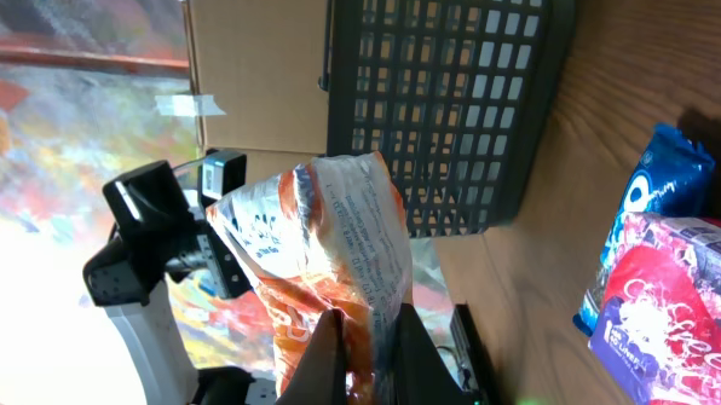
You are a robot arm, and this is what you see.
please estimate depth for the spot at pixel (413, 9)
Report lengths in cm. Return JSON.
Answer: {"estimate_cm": 40.6}
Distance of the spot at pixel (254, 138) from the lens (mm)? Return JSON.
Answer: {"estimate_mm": 963}
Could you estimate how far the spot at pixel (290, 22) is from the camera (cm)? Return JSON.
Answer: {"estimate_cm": 85.0}
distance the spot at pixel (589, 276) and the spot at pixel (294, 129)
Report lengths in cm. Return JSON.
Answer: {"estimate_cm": 73.2}
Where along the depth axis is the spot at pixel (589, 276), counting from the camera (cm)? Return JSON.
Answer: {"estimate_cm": 38.6}
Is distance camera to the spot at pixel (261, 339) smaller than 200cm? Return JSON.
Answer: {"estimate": true}
